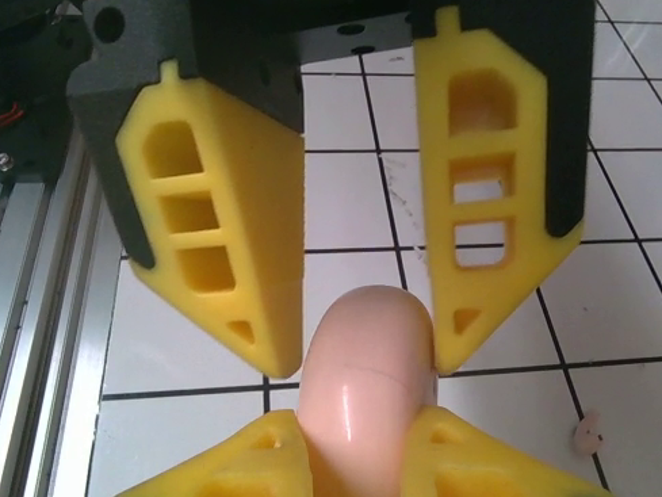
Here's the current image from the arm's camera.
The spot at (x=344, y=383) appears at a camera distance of 8.5 centimeters.
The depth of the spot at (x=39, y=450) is 30.6 centimeters.
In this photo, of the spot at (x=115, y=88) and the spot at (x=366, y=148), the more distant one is the spot at (x=366, y=148).
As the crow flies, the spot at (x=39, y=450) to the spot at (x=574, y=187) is 32.7 centimeters.
